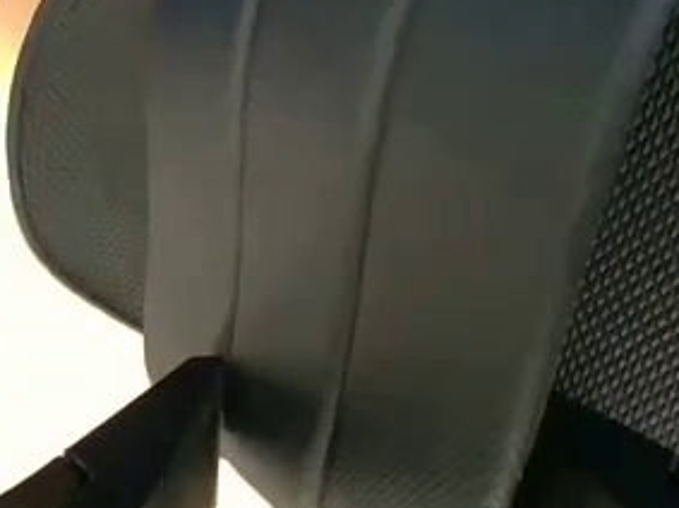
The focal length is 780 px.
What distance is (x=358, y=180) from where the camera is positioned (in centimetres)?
8.5

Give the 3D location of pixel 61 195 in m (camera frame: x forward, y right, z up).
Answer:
(0.134, -0.050, 0.011)

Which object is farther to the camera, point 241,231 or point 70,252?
point 70,252

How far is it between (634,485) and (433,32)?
4.6cm

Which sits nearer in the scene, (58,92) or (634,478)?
(634,478)

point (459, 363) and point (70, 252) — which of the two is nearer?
point (459, 363)

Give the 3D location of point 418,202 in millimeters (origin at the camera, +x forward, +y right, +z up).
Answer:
(82, 8, 5)

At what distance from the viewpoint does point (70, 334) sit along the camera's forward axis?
0.655ft

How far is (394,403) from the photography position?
8.9cm

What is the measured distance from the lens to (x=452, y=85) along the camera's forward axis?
7.8cm

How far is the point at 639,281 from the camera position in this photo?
104mm

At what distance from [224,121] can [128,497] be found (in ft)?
0.16

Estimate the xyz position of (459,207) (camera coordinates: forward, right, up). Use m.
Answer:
(0.079, 0.012, 0.005)

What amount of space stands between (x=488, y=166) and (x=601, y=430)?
0.097 feet

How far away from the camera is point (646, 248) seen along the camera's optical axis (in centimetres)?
10.2

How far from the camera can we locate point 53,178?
134mm

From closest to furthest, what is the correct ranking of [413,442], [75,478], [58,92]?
[75,478] < [413,442] < [58,92]

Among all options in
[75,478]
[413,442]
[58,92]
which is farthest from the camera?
[58,92]

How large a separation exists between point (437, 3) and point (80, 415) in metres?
0.17

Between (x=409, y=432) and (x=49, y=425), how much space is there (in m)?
0.16

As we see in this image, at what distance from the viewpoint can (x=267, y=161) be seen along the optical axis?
0.09 metres

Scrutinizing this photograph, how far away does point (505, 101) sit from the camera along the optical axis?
0.247 feet

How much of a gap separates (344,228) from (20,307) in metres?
0.15
